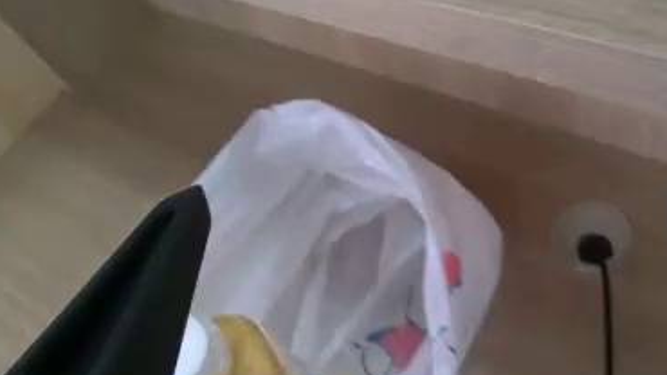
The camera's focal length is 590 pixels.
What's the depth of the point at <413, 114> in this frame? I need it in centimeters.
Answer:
52.7cm or so.
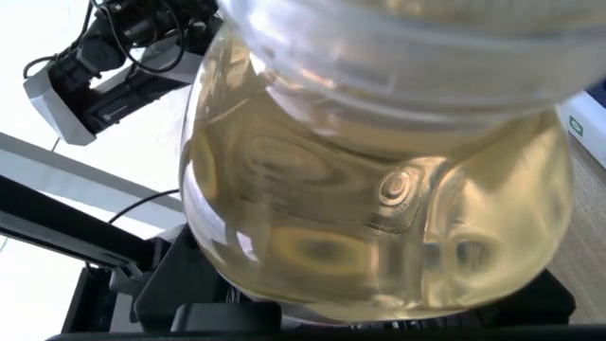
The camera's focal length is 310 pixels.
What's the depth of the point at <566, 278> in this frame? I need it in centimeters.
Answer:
25.9cm or so.
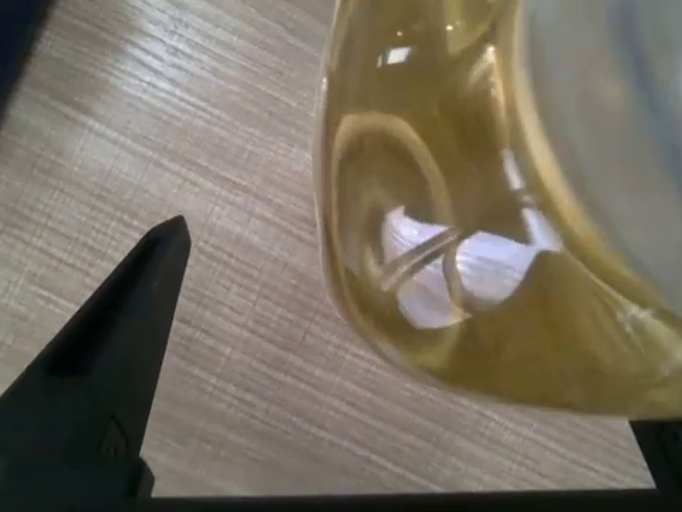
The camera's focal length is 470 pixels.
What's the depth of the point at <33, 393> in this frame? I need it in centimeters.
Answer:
7.1cm or so.
